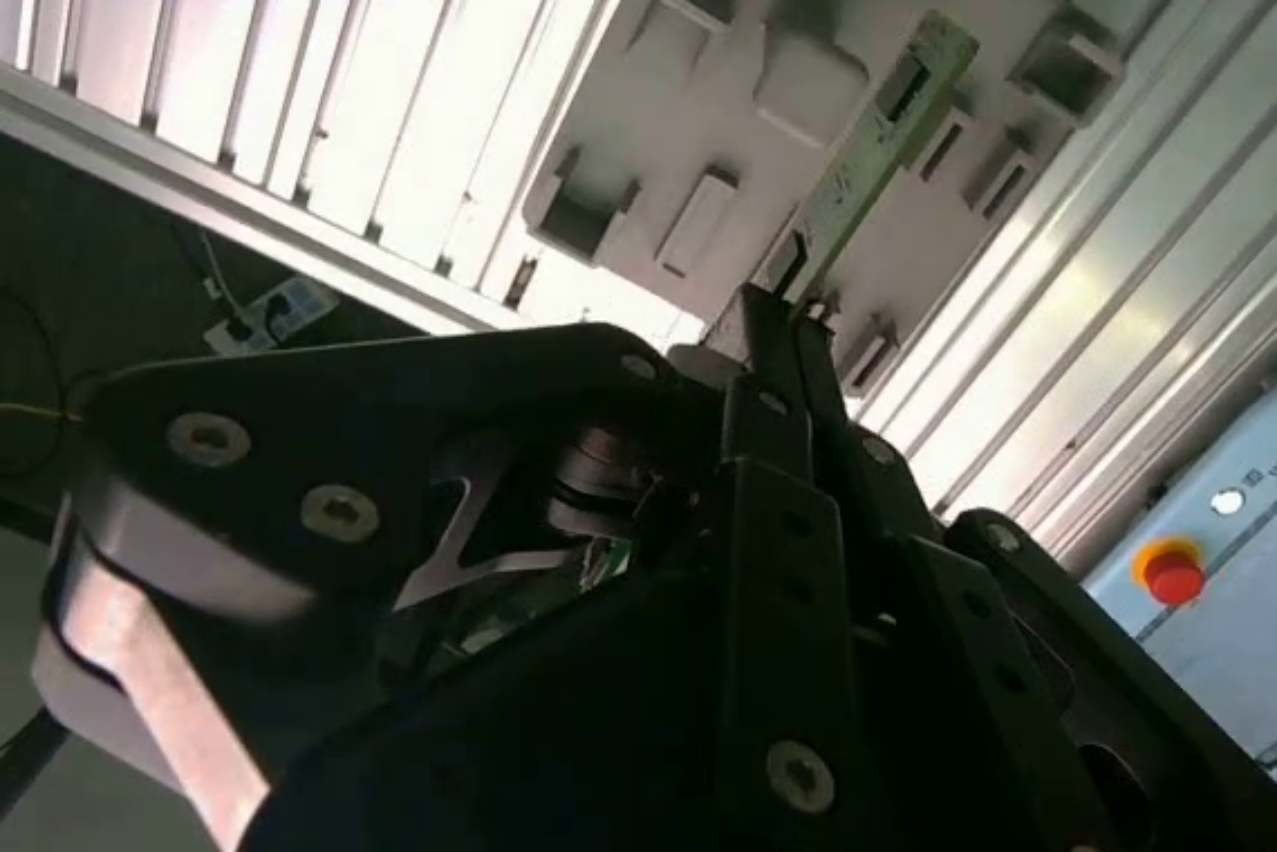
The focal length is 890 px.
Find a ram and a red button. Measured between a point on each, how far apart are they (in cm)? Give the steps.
Ram: at (890, 133), depth ≈ 15.8 cm
Red button: at (1168, 575), depth ≈ 47.7 cm
Difference across the image ≈ 25.8 cm
Depth difference = 47.7 - 15.8 = 31.9 cm
Total distance = √(difference across the image² + depth difference²) = √(25.8² + 31.9²) = 41.0 cm
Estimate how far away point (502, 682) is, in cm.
6.8
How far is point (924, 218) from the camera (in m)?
0.437
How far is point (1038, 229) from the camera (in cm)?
44.6
